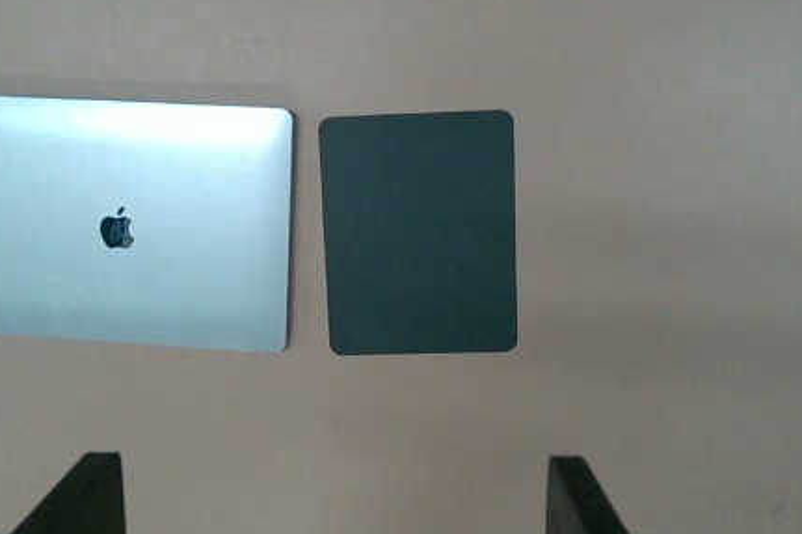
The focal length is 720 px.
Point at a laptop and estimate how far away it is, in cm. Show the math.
Position in the image: (110, 220)
Endpoints: (111, 341), (121, 103)
Apparent size = sqrt((121 - 111)**2 + (341 - 103)**2) = 238 px
True size ~ 21.0 cm
Depth = focal length * true size / apparent size = 720 * 21.0 / 238 = 63.5 cm
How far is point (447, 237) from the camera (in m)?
0.618
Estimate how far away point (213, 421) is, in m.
0.652
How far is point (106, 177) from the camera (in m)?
0.620
